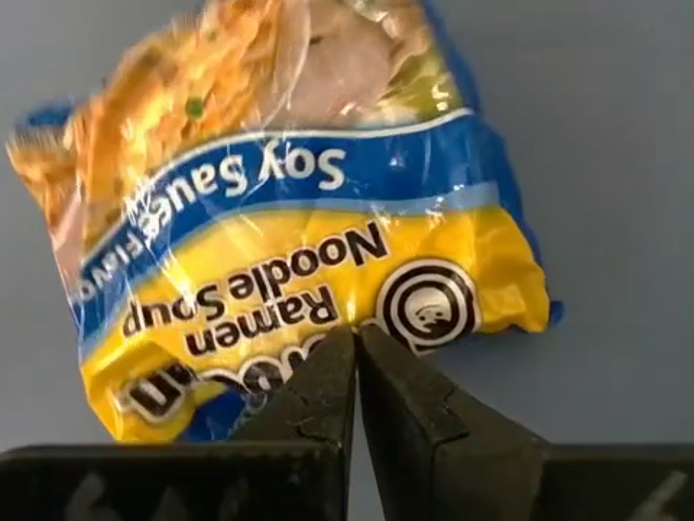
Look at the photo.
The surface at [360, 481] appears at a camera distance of 13 centimetres.
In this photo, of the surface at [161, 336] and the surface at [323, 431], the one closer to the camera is the surface at [323, 431].
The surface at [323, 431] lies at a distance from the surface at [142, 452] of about 3 centimetres.
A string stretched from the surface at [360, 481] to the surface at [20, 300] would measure 13 centimetres.
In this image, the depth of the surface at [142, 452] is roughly 3 centimetres.
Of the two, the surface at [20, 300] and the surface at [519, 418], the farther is the surface at [20, 300].
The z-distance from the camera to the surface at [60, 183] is 12 centimetres.
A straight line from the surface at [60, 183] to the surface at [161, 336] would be 5 centimetres long.
